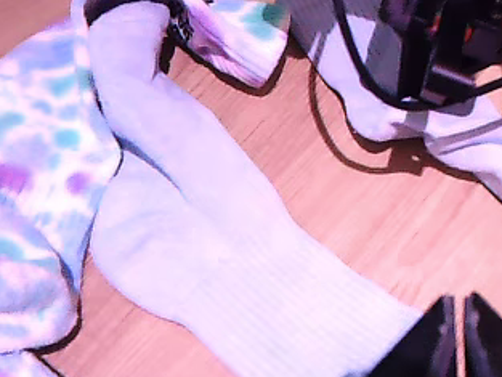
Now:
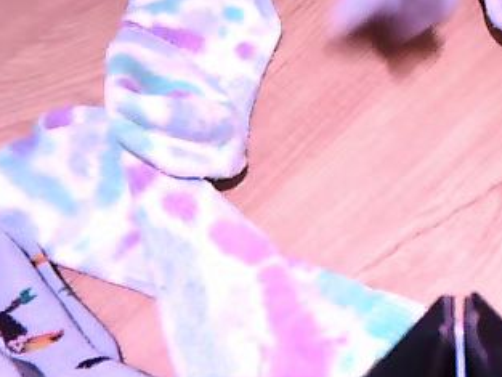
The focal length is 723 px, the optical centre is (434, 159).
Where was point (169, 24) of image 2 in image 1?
out of view
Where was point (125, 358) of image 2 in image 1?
out of view
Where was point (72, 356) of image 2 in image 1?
out of view
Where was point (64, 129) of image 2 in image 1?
out of view
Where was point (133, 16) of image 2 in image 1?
out of view
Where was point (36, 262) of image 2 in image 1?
out of view
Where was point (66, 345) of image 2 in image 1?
out of view
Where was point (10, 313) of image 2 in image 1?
out of view
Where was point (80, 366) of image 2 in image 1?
out of view
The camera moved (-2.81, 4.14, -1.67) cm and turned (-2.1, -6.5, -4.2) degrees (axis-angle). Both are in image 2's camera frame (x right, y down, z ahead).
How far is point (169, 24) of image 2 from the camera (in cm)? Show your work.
Match in image 1: out of view, so can't triangulate
Depth: about 36.0 cm
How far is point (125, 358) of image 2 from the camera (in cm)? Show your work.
Match in image 1: out of view, so can't triangulate
Depth: about 28.7 cm
